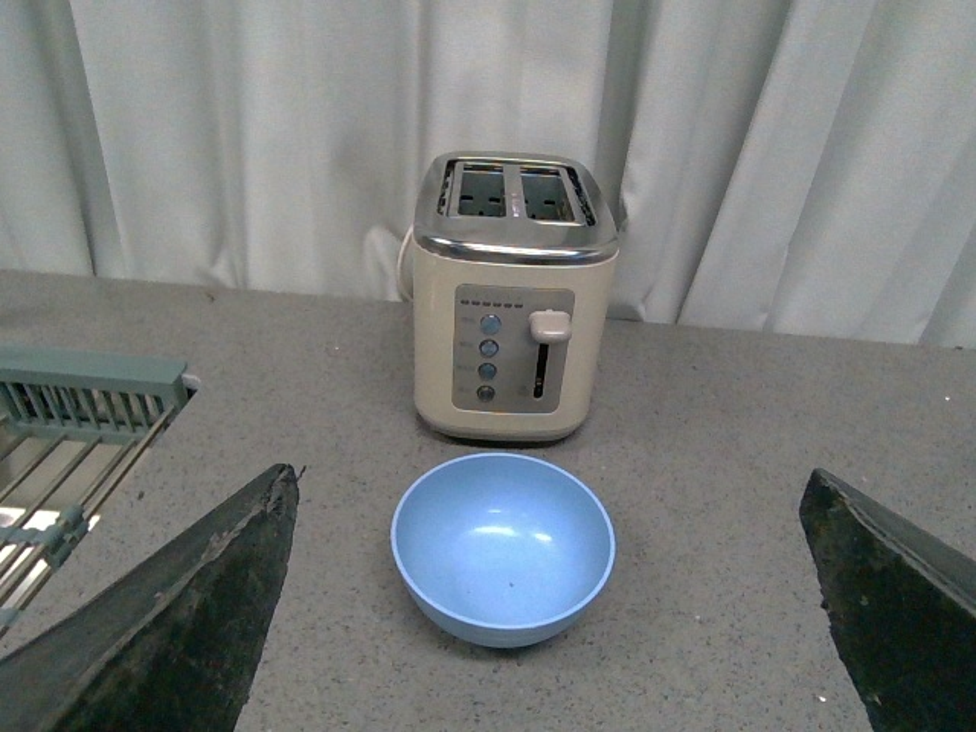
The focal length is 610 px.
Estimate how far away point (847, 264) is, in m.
0.662
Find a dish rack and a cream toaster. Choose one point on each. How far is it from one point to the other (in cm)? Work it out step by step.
Dish rack: pixel (83, 412), depth ≈ 60.6 cm
Cream toaster: pixel (513, 244), depth ≈ 41.9 cm
Gap in the image plane ≈ 44.2 cm
Depth gap = 60.6 - 41.9 = 18.7 cm
Straight-line distance = √(gap in the image plane² + depth gap²) = √(44.2² + 18.7²) = 48.0 cm
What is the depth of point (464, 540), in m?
0.425
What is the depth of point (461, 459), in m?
0.421
